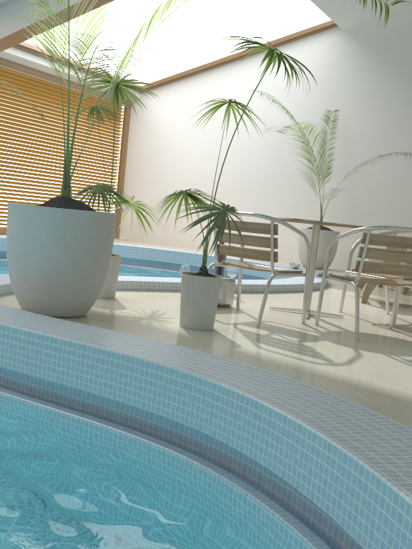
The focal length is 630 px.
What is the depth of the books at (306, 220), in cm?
486.4
